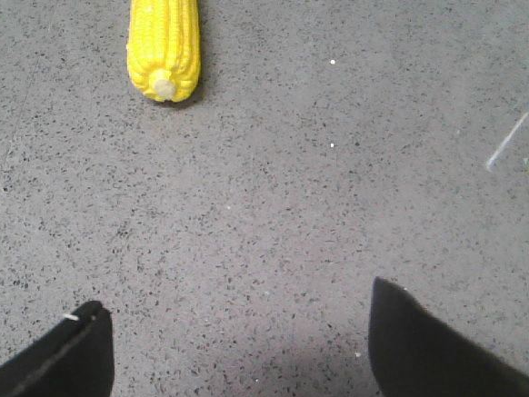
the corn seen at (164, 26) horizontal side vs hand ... left
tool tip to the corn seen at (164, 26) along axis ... 22.6 cm
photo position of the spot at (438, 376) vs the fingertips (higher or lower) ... lower
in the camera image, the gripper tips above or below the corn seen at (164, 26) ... below
